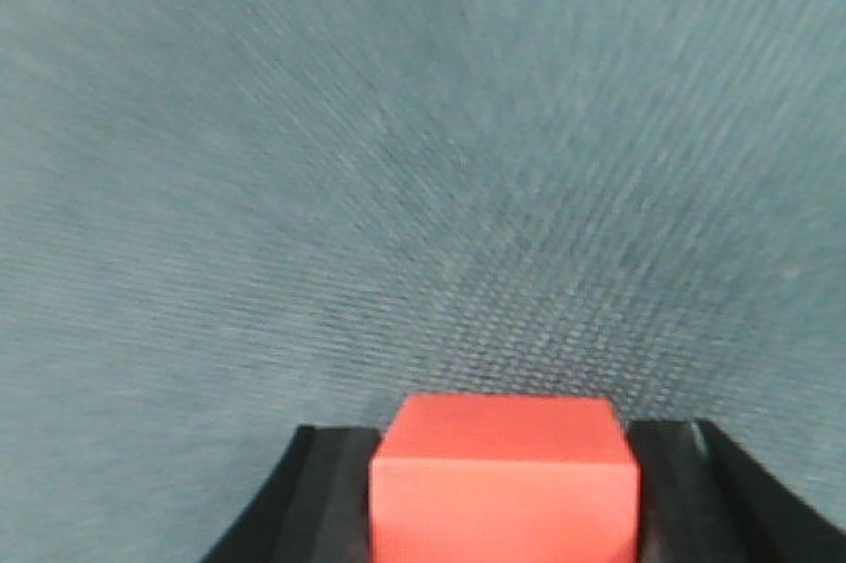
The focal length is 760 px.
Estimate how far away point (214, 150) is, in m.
0.131
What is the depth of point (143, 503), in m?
0.139
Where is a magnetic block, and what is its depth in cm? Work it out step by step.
Location: (506, 495)
Edges: (371, 529), (636, 529)
Size in the image = 636 - 371 = 265 px
Real size ~ 3.4 cm
Depth = focal length * real size / size in the image = 760 * 3.4 / 265 = 9.8 cm
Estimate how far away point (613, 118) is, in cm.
12.7
